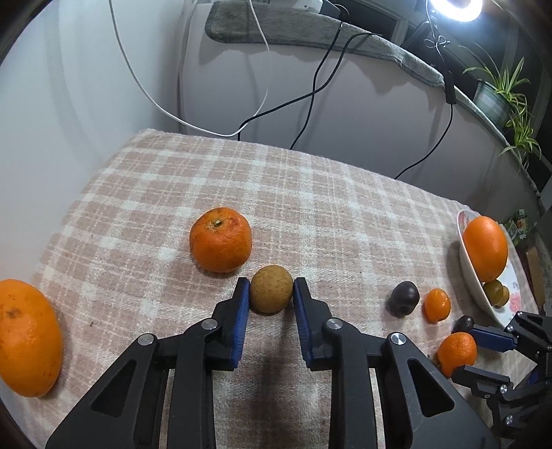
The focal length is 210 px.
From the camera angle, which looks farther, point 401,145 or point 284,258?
point 401,145

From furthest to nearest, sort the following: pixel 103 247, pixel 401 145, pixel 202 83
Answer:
pixel 401 145, pixel 202 83, pixel 103 247

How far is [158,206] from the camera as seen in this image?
0.500ft

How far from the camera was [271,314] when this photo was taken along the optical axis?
119 mm

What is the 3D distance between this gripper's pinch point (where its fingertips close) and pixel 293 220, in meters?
0.060

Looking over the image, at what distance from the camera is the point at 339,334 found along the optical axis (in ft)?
0.237

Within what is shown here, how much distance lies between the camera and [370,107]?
1.043ft

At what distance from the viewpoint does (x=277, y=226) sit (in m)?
0.162

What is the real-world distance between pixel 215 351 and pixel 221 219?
2.83 inches

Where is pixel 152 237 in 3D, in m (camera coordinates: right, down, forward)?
(-0.085, 0.006, 0.135)

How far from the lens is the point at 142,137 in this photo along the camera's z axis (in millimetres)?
208

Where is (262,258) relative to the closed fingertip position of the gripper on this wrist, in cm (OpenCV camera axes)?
(-0.6, -1.6, 1.2)

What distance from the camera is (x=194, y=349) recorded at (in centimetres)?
6.4

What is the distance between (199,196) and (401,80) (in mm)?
394

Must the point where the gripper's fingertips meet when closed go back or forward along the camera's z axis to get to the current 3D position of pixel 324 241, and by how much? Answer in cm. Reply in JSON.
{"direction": "forward", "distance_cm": 3.1}

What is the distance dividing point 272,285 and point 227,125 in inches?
14.09

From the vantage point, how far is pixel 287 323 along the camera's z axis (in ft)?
0.386

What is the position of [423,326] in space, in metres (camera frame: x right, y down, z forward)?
(0.122, 0.078, 0.126)

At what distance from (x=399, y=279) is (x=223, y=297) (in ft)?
0.459

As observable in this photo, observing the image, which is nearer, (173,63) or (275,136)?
(173,63)

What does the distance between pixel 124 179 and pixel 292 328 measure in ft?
0.625

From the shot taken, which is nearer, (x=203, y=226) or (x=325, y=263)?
(x=203, y=226)

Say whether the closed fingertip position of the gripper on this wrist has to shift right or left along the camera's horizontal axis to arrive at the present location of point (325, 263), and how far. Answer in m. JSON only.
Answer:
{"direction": "right", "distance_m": 0.039}

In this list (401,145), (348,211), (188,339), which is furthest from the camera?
(401,145)

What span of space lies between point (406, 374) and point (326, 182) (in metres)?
0.188

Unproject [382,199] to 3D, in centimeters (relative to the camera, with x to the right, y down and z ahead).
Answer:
(12.6, -3.4, 21.6)

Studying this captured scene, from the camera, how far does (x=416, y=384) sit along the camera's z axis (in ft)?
0.154
